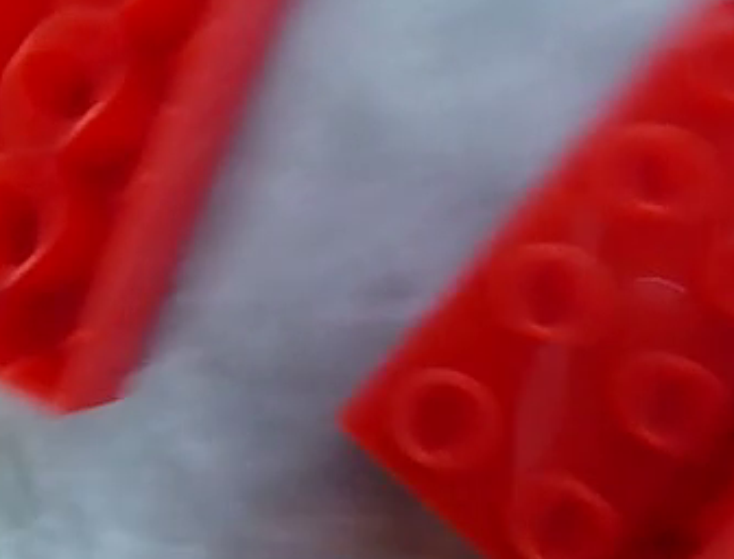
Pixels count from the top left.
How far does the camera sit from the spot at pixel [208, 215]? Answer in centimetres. 11.5 centimetres
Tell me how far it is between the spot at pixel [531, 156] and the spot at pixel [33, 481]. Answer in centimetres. 7.7 centimetres
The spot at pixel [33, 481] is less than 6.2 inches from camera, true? yes
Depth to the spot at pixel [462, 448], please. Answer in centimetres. 8.9 centimetres
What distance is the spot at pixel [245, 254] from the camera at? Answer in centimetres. 11.4 centimetres
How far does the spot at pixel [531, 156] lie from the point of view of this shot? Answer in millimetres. 113 millimetres
